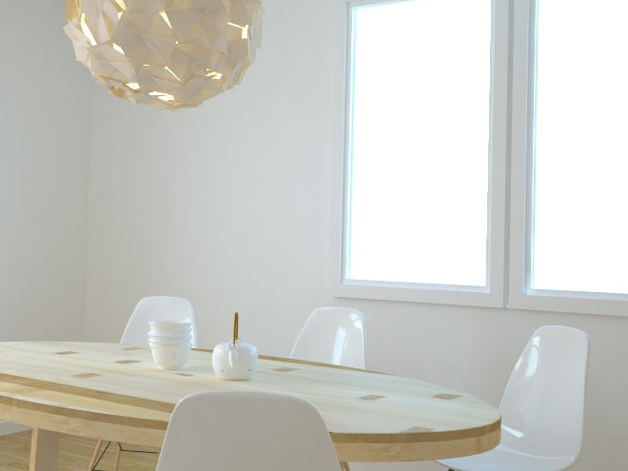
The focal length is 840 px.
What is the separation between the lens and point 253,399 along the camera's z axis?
1480 millimetres

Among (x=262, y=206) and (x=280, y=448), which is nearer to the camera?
(x=280, y=448)

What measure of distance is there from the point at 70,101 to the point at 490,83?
8.95 feet

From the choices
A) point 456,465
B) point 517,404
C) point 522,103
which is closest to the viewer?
point 456,465

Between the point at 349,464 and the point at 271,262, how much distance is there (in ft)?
3.72

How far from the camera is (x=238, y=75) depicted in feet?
9.01

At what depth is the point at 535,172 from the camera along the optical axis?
3812 mm

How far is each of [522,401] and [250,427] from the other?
177 centimetres

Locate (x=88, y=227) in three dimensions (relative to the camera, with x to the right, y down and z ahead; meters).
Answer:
(-1.47, -0.05, 5.41)

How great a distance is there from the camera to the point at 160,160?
5071 mm

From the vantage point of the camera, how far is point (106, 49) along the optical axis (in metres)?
2.48

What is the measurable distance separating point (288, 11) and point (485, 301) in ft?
6.26

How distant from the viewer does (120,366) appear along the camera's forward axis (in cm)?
286

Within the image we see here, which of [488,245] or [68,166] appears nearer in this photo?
[488,245]

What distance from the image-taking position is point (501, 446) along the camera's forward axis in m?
2.99

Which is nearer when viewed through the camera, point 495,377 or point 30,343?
point 30,343

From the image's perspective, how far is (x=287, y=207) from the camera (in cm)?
454

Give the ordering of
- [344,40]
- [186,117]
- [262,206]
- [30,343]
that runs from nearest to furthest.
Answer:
[30,343], [344,40], [262,206], [186,117]

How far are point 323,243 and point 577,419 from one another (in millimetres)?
1907

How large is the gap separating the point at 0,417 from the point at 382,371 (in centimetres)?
226

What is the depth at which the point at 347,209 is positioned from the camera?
4300 mm

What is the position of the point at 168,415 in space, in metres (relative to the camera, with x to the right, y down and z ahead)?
(-0.36, 0.45, 2.09)

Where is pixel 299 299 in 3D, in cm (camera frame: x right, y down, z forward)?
(-8, 34, 449)
